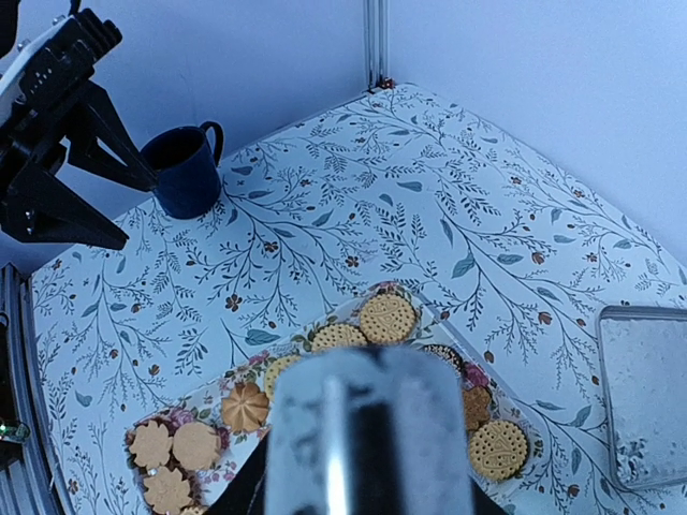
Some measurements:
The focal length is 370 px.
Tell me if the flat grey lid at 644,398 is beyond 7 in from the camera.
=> yes
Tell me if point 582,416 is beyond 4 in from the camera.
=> yes
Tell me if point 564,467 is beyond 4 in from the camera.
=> yes
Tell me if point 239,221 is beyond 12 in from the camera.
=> yes
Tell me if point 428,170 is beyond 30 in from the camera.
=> no
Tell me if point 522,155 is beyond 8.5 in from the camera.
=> yes
